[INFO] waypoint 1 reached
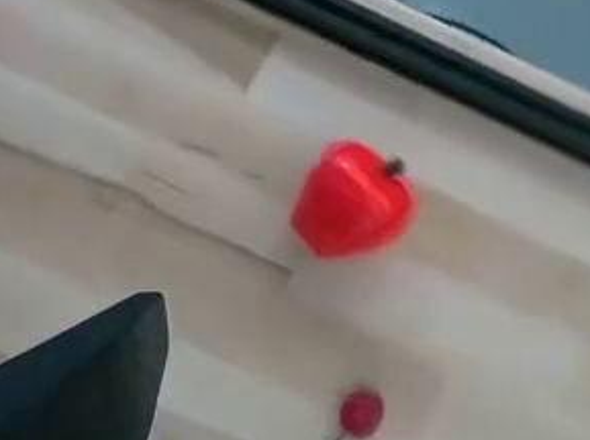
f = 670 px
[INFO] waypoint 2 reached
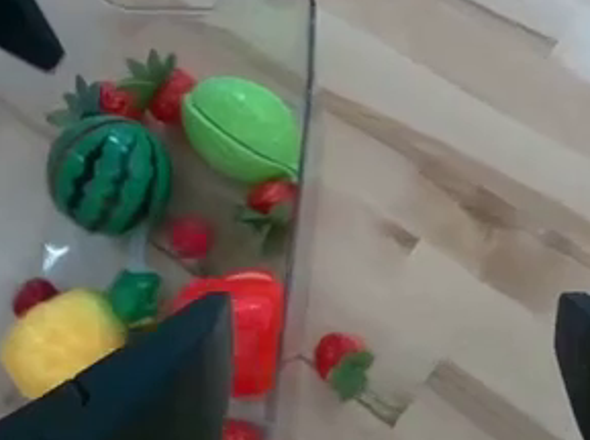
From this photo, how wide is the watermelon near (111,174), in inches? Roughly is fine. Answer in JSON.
{"result_in": 2}
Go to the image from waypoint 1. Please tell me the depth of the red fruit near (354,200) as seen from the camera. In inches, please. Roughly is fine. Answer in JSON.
{"result_in": 12}
